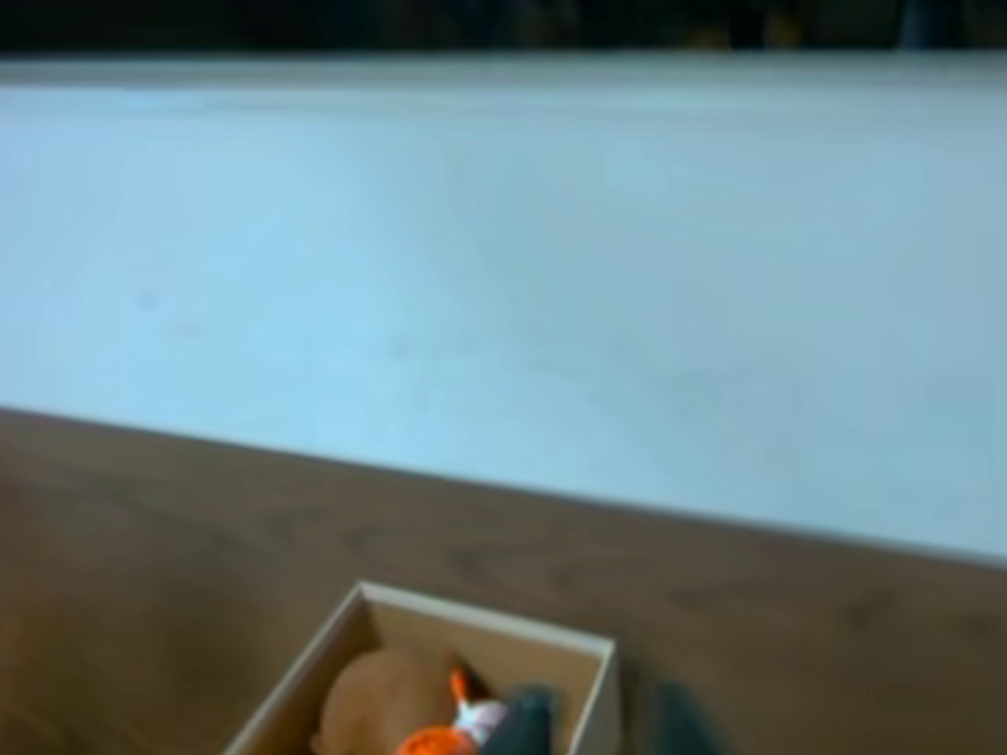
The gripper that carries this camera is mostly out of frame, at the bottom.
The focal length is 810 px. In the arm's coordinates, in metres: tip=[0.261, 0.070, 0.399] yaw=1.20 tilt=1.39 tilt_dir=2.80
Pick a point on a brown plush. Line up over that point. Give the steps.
Brown plush: pixel (391, 698)
Spot straight below the gripper: below the picture
Gap right in the picture ≈ -0.166 m
Gap up in the picture ≈ 0.262 m
Picture right, in the arm's axes = (cos(yaw), sin(yaw)) = (cos(1.20), sin(1.20)) = (0.362, 0.932)
Picture up, in the arm's axes = (-sin(yaw), cos(yaw)) = (-0.932, 0.362)
Move = gap right * picture right + gap up * picture up = -0.166 * (0.362, 0.932) + 0.262 * (-0.932, 0.362) = (-0.304, -0.060) m
Target = tip + move = (0.261, 0.070) + (-0.304, -0.060) = (-0.043, 0.010) m
Distance to move = sqrt((-0.304)^2 + (-0.060)^2) = 0.310 m
Lined up before the move (within 0.02 m)? 0.310 >= 0.02, so no
